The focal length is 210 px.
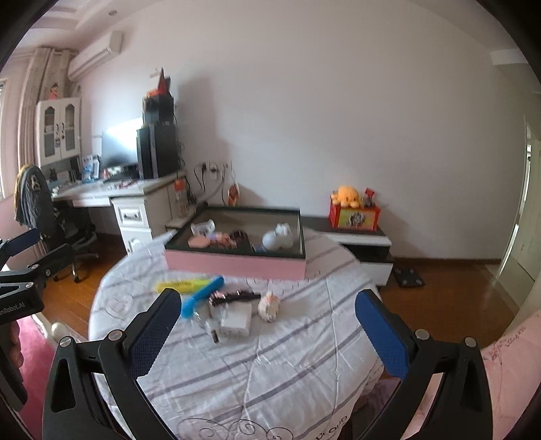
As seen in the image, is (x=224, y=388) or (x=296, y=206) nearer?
(x=224, y=388)

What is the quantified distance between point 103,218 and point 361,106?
2673 millimetres

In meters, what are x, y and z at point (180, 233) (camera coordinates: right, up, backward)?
(-0.194, -0.002, -0.445)

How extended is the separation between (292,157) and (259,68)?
706 millimetres

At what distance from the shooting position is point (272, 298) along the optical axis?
0.974ft

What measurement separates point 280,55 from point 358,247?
1405mm

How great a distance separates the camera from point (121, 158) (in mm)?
1326

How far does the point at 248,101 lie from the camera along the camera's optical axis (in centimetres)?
122.8

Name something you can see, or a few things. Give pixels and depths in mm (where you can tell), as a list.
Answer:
- pink box [237, 265]: 376 mm
- black hair clip [235, 298]: 302 mm
- pink cushion [507, 372]
- low cabinet [355, 237]: 1201 mm
- small pale figurine [269, 306]: 286 mm
- striped cloth [271, 366]: 218 mm

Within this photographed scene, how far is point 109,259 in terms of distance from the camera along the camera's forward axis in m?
1.553

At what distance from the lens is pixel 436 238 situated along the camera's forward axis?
4.738 ft

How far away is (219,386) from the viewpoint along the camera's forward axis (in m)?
0.187

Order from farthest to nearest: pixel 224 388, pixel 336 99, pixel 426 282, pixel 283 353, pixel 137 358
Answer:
pixel 426 282 → pixel 336 99 → pixel 283 353 → pixel 224 388 → pixel 137 358

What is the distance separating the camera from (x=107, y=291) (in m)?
0.308

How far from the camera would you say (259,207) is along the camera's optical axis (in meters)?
0.570

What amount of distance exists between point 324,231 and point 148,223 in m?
1.067

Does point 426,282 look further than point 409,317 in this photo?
Yes

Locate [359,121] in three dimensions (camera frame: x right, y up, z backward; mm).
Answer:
(639, 761, -1191)
